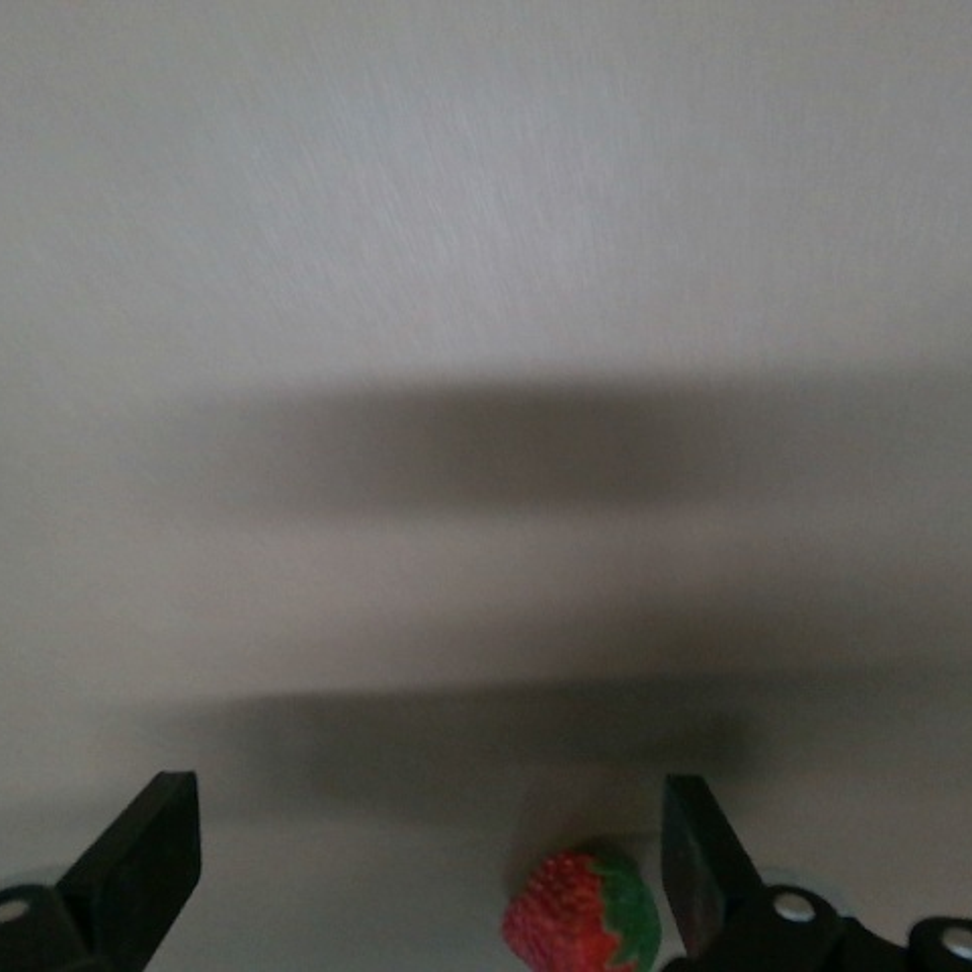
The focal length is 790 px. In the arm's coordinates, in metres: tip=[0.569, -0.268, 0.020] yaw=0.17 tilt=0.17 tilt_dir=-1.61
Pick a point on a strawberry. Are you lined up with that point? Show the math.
Strawberry: at (580, 912)
Going straight down, the gripper lands at: (443, 725)
Gap right in the picture: about 0.031 m
Gap up in the picture: about -0.037 m
Picture right, in the arm's axes = (cos(yaw), sin(yaw)) = (cos(0.17), sin(0.17)) = (0.986, 0.169)
Picture up, in the arm's axes = (-sin(yaw), cos(yaw)) = (-0.169, 0.986)
Move = gap right * picture right + gap up * picture up = 0.031 * (0.986, 0.169) + (-0.037) * (-0.169, 0.986) = (0.037, -0.031) m
Target = tip + move = (0.569, -0.268) + (0.037, -0.031) = (0.606, -0.299) m
Length of the move = sqrt(0.037^2 + (-0.031)^2) = 0.048 m
Lined up (within 0.02 m)? 0.048 >= 0.02, so no
